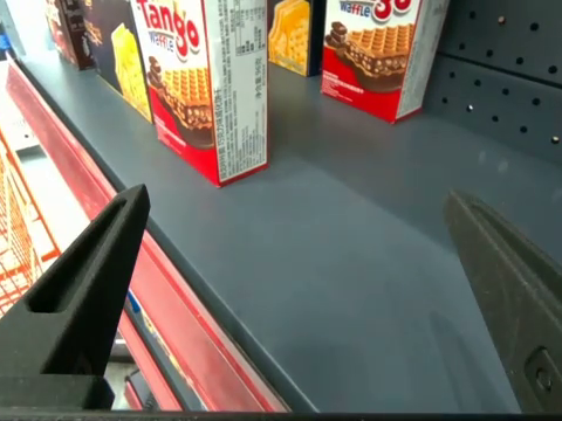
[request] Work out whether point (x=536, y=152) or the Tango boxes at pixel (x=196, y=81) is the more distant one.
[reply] Point (x=536, y=152)
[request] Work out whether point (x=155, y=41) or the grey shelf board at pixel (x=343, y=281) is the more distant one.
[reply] Point (x=155, y=41)
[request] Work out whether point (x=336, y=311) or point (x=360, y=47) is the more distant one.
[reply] Point (x=360, y=47)
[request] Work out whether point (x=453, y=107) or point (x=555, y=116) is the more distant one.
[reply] Point (x=453, y=107)
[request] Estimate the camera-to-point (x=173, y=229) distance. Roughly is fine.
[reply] 243 millimeters
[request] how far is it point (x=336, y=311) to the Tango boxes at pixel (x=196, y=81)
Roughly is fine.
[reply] 161 millimeters
